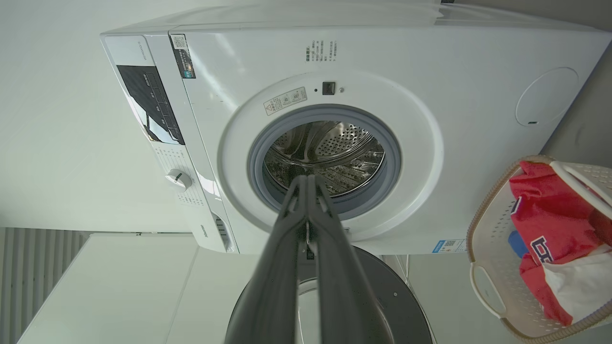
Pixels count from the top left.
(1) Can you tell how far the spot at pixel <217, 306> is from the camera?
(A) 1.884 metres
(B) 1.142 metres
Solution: (B)
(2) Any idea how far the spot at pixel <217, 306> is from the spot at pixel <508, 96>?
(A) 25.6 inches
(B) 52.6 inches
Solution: (B)
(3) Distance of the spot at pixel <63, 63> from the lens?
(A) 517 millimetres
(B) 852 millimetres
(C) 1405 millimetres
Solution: (B)
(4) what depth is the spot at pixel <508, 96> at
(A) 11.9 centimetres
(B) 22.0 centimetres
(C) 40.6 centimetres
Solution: (C)
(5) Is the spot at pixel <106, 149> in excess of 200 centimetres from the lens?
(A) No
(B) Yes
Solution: (A)
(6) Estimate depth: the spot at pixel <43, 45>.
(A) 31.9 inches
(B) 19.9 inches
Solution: (A)
